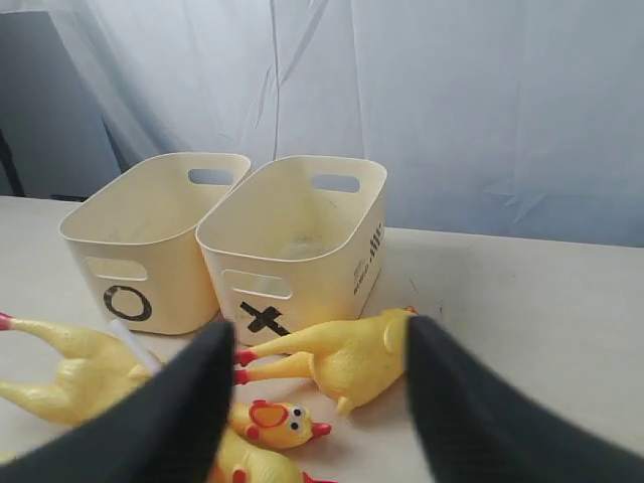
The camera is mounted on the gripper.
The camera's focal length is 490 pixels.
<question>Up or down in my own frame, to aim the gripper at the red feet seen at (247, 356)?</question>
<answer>Shift down.</answer>
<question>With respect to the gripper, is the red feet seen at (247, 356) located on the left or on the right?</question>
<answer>Hmm, left.</answer>
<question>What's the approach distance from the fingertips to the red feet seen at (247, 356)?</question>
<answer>Roughly 287 mm.</answer>
